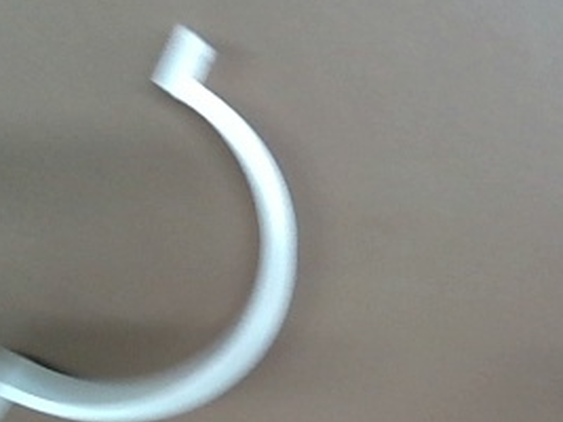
Query: How far into the scene is the spot at x=298, y=39, counting from the camera? Round it. Don't use digits.
Result: Thirty-six centimetres
Query: At what distance from the camera does the spot at x=321, y=165 appear? Round it. Don't use digits.
Result: Thirty-seven centimetres
Query: Estimate how far from the lens the spot at x=355, y=304 is. Round it. Don't use digits.
Result: Thirty-eight centimetres
